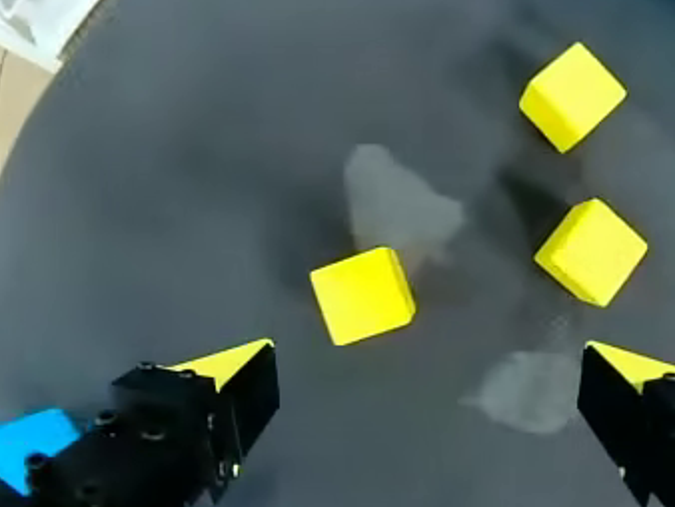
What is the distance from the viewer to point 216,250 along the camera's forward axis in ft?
0.656

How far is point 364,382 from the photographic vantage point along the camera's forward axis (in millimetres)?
183

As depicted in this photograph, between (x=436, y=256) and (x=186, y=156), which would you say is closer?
(x=436, y=256)

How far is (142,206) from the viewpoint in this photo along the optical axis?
0.211 meters

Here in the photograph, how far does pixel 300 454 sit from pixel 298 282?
8.5cm

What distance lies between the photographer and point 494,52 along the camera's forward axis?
17.0 cm

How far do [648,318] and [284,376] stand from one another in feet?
0.559

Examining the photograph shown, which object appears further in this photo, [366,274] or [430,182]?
[430,182]

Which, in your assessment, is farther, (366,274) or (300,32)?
(300,32)

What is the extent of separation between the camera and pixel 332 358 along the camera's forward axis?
0.611 ft

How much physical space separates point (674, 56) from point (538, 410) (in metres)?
0.192

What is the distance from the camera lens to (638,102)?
0.152 m

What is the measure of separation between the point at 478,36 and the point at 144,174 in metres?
0.187

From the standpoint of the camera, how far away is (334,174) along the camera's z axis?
0.187 meters

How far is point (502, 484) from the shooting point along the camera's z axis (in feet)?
0.550

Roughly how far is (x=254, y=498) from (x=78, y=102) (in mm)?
256

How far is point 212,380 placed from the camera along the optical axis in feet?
0.283

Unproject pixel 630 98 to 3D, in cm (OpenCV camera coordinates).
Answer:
(13.7, -7.1, 15.4)

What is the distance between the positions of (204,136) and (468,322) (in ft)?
0.509

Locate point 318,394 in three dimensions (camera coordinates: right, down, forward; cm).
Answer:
(-1.1, 6.5, 18.8)

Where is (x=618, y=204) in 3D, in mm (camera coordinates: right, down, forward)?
(124, -19, 156)
